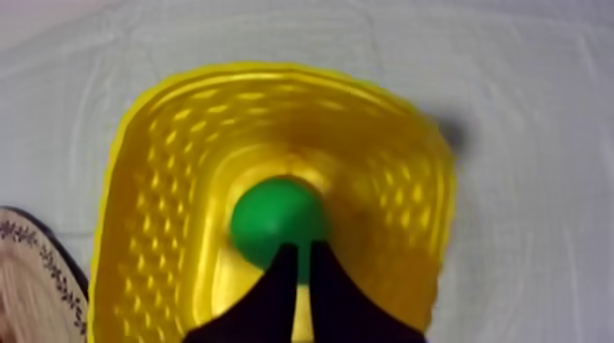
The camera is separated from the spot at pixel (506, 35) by 28 cm.
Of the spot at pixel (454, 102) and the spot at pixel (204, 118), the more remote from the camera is the spot at pixel (454, 102).
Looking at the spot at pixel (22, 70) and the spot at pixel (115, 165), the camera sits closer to the spot at pixel (115, 165).
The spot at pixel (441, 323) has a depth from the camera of 25 cm.
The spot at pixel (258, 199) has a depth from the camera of 22 cm.
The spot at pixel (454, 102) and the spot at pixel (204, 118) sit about 20 cm from each other.
